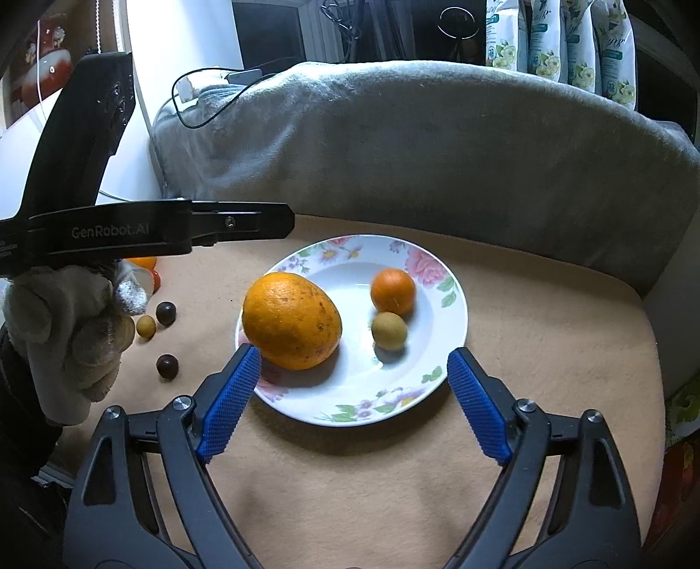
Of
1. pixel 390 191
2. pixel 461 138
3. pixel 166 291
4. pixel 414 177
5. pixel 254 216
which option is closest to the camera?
pixel 254 216

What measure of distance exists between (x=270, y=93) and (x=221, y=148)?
114 millimetres

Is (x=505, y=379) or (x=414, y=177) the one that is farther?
(x=414, y=177)

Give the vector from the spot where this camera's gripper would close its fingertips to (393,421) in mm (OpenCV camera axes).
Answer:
(27, 60, 31)

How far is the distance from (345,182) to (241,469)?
27.6 cm

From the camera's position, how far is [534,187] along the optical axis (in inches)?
7.56

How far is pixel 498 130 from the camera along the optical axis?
17.7 cm

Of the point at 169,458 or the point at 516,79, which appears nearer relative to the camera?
the point at 169,458

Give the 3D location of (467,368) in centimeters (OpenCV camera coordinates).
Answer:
(4.5, 3.5, 9.4)

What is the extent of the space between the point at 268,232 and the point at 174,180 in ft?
1.521

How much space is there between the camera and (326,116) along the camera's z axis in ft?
0.741

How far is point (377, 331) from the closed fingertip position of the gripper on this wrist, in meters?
0.060

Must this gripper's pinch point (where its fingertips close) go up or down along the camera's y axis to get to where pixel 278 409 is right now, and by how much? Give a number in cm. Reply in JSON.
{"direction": "down", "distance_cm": 4.5}

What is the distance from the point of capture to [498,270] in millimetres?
233

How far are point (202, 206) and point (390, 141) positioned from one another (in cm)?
18.3

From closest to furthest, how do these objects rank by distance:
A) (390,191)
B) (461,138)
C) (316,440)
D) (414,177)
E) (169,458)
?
(169,458) → (316,440) → (461,138) → (414,177) → (390,191)

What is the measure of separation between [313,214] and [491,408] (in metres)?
0.287

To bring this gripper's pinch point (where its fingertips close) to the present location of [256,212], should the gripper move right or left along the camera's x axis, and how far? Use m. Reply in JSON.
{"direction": "left", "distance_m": 0.049}

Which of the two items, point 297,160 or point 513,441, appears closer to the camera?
point 513,441

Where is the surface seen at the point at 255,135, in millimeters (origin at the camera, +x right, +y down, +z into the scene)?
(-116, -172, 279)

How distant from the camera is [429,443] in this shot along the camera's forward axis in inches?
5.72

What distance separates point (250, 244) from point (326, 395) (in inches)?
9.35

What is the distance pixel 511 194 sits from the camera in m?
0.208

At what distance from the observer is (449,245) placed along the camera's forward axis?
26.3cm

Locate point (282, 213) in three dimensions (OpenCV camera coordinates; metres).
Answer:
(-0.037, -0.034, 0.137)

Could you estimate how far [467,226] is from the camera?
25.3 cm

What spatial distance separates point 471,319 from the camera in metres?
0.208
